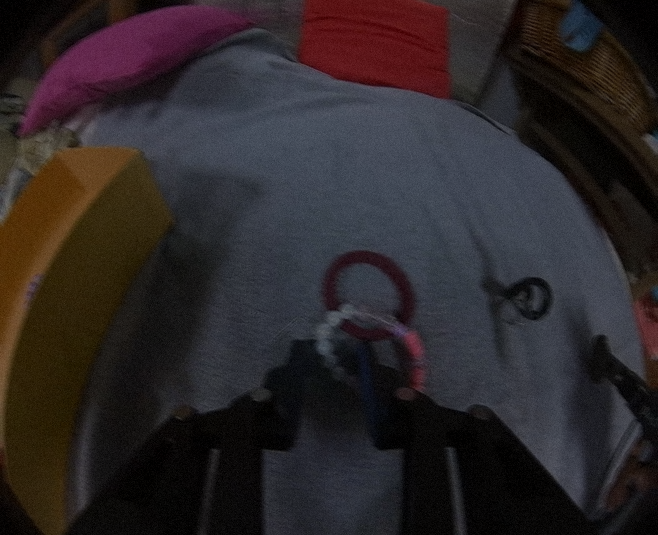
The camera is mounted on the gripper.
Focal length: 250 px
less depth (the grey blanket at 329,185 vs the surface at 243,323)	surface at 243,323
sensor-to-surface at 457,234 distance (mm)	171
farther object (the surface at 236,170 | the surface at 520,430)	surface at 236,170
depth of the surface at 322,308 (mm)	135
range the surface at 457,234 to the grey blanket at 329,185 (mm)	105
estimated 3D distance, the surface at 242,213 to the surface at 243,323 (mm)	78
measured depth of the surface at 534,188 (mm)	254
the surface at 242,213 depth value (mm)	162
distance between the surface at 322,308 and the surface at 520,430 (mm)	148
